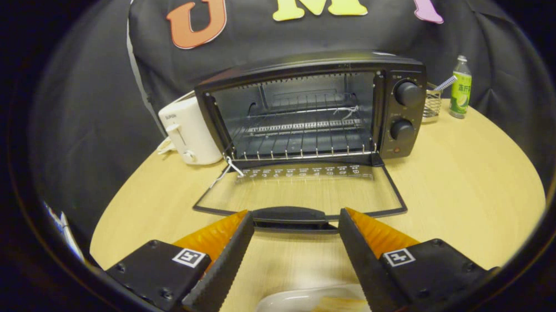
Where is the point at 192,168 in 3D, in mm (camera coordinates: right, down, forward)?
(-200, 37, 382)

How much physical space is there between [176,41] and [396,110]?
84.0cm

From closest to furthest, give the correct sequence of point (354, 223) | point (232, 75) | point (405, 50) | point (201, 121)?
point (354, 223) → point (232, 75) → point (201, 121) → point (405, 50)

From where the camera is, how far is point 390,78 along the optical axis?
0.17 meters

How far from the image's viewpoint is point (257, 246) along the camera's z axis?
197 millimetres

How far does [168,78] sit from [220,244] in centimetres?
82.4

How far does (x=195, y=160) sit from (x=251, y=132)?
0.14 metres

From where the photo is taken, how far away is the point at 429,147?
0.838ft

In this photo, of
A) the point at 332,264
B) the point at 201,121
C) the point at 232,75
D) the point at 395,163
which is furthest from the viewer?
the point at 201,121

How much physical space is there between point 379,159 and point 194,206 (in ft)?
1.06

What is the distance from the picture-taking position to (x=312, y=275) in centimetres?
14.9

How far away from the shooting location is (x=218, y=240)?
0.10 meters

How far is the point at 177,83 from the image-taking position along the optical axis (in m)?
0.62

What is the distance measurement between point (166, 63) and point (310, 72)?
74.4 centimetres

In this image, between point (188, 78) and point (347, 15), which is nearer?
point (347, 15)

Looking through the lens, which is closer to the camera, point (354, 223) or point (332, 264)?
point (354, 223)

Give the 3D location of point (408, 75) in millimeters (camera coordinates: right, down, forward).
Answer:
(160, -114, 156)

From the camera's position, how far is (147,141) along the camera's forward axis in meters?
0.72

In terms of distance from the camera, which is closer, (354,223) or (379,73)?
(354,223)

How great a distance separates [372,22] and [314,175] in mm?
636

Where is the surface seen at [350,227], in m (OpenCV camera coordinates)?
(0.050, 0.060, 0.111)

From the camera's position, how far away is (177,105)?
0.29 meters

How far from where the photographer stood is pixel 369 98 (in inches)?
8.68
